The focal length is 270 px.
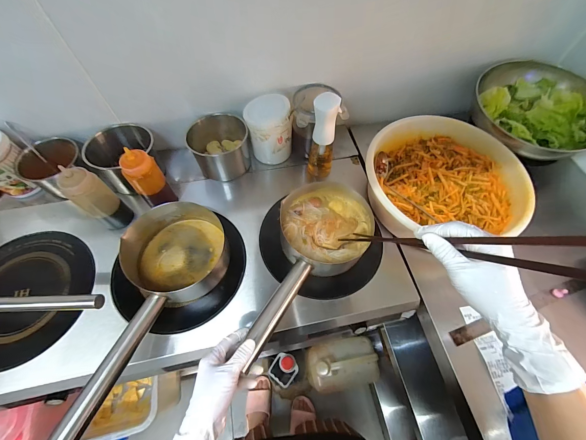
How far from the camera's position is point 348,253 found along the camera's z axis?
1.880 feet

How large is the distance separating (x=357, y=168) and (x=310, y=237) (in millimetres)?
273

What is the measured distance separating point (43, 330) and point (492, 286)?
767 mm

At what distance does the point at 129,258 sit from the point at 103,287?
0.096 meters

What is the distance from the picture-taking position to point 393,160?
70.9 centimetres

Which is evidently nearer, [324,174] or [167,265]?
[167,265]

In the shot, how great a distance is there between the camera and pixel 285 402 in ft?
3.604

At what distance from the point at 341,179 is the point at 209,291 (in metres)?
0.444

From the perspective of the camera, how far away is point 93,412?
37.9 centimetres

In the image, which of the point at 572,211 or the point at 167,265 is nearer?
the point at 167,265

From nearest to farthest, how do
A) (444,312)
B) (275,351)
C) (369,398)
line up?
(444,312) < (275,351) < (369,398)

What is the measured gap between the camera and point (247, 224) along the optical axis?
828 millimetres

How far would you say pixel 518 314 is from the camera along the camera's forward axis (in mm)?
255

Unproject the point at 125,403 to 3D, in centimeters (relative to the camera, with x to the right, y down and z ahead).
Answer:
(-52.5, 57.3, 82.8)

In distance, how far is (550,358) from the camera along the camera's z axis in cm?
23.9

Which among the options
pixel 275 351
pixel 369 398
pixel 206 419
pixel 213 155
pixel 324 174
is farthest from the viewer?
pixel 369 398

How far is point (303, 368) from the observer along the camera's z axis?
97.7 cm

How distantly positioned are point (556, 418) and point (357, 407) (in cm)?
107.9

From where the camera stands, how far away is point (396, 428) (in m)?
0.967

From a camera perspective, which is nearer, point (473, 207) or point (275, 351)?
point (473, 207)

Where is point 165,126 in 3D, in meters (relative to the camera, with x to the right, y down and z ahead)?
(-0.381, -0.280, 0.795)

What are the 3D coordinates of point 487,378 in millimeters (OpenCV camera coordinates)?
(364, 296, 496)

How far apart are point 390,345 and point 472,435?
13.89 inches
